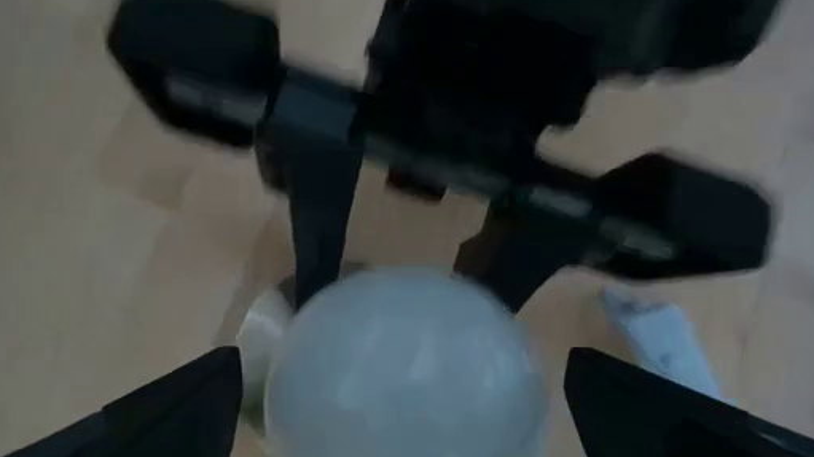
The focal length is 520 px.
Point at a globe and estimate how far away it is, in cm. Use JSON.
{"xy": [402, 403], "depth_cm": 10.0}
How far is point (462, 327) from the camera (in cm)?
10.2
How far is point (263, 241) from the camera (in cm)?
25.0
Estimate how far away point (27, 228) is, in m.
0.234
